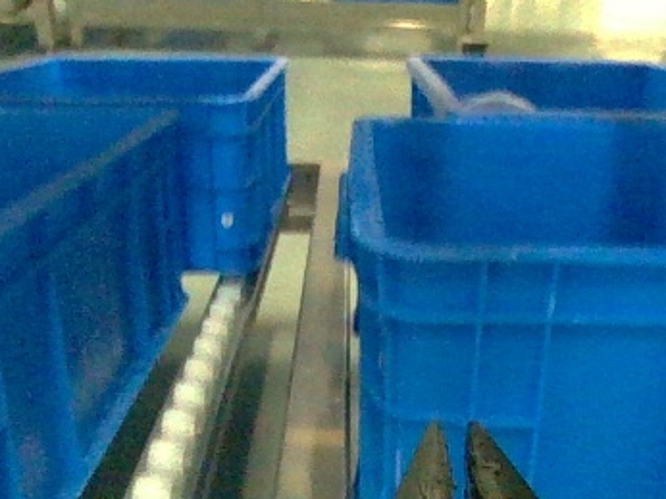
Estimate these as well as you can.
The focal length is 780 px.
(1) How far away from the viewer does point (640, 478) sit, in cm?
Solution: ~33 centimetres
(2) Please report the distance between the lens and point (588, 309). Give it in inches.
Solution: ~12 inches
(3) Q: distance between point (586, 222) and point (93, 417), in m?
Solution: ~0.40 metres
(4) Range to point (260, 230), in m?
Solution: ~0.74 metres
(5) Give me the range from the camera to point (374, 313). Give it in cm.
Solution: ~31 centimetres
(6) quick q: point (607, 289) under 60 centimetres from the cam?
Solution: yep
